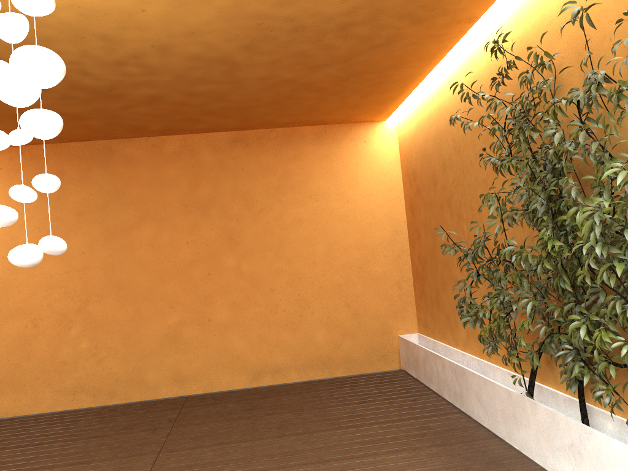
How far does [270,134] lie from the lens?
647 centimetres

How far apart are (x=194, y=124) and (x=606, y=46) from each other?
424 cm

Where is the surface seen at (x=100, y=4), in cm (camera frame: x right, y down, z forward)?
(-124, -134, 317)

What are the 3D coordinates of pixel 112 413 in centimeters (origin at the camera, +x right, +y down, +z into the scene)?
(-210, 185, 567)

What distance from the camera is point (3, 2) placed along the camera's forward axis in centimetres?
304

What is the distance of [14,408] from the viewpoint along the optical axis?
600 cm

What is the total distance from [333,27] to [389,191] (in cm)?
304

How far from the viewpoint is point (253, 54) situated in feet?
13.6

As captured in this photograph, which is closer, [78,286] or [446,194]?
[446,194]

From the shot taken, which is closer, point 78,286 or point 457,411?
point 457,411

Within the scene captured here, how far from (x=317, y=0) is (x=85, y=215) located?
13.3 feet

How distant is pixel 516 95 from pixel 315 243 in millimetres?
3243

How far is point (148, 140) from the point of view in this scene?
6314 mm

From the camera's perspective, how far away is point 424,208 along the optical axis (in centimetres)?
590

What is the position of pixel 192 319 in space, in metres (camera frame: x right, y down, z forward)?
(-1.39, 0.97, 6.26)

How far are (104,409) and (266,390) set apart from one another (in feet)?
5.73

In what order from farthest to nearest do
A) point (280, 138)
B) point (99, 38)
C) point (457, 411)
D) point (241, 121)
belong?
point (280, 138)
point (241, 121)
point (457, 411)
point (99, 38)

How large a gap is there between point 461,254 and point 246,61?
2529 millimetres

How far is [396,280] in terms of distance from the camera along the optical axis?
6544mm

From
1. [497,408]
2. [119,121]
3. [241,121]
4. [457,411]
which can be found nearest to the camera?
[497,408]

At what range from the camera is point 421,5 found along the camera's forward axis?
3580mm

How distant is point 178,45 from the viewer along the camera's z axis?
3837mm
